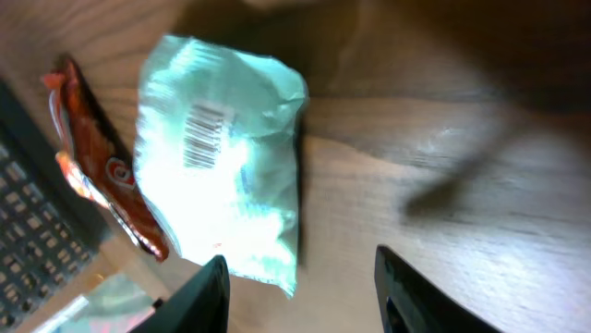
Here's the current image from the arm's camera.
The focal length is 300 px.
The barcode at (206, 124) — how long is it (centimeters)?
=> 1.9 cm
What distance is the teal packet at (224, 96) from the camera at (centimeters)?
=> 8.6 cm
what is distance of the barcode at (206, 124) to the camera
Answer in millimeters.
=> 86 mm
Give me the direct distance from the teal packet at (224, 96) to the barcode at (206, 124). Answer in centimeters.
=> 1.0 cm
